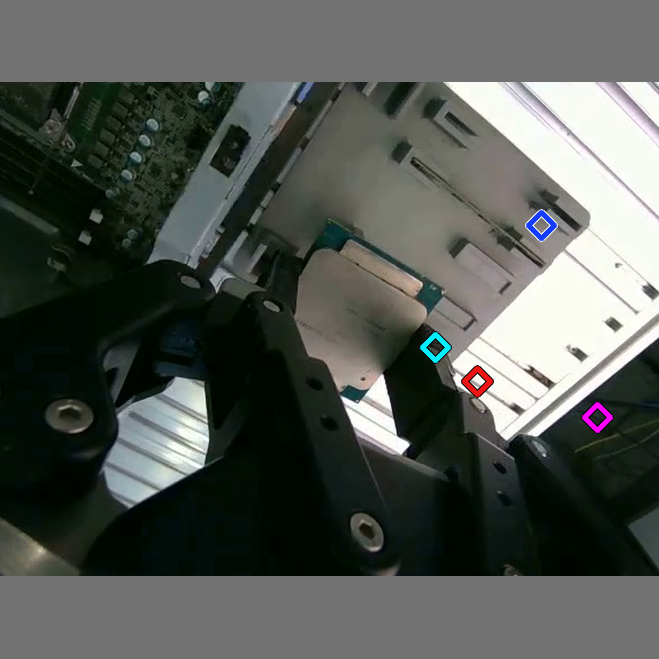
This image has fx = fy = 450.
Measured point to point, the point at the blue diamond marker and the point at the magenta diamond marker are 1297 mm apart.
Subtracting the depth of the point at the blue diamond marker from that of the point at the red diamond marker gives 79 mm.
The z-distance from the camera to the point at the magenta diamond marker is 1409 mm.
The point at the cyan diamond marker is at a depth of 147 mm.
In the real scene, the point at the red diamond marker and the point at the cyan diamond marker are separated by 315 mm, point to point.
